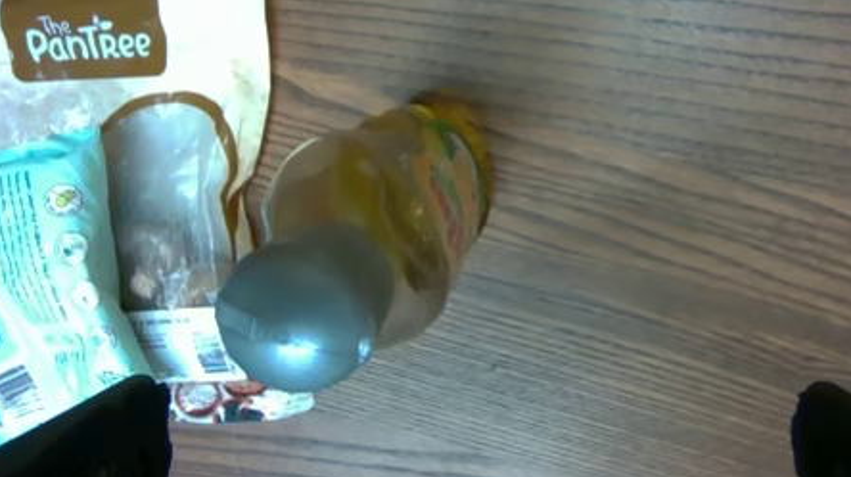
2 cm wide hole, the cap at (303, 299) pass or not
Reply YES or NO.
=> NO
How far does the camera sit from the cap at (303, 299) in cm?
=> Its depth is about 11.7 cm.
